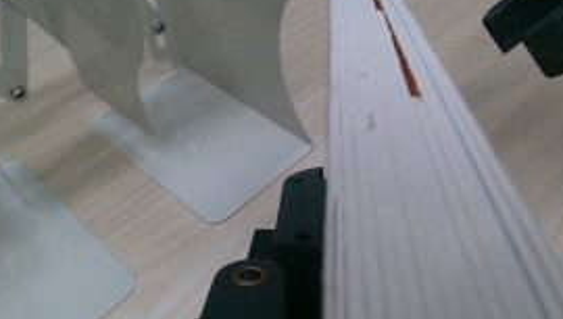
(1) Based on this photo, what's the distance between pixel (509, 149) and pixel (17, 151)?
a) 105 mm
b) 555 mm
c) 183 mm
d) 319 mm
Solution: d) 319 mm
(2) Could you estimate how far pixel (78, 278) is from the camera?
a) 790 mm
b) 236 mm
c) 432 mm
d) 1447 mm
Solution: b) 236 mm
(3) What's nearer the camera in this picture, pixel (17, 151) or pixel (297, 270)?
a) pixel (297, 270)
b) pixel (17, 151)
Solution: a) pixel (297, 270)
(4) Which is closer to where the photo was taken from, pixel (11, 167) or pixel (240, 295)?
a) pixel (11, 167)
b) pixel (240, 295)
Solution: b) pixel (240, 295)
(5) How far is pixel (172, 307) from where the picture was taken?
a) 117 mm
b) 222 mm
Solution: b) 222 mm
(6) Camera-to-pixel (509, 149) range?
a) 472 mm
b) 100 mm
c) 282 mm
d) 168 mm
Solution: c) 282 mm
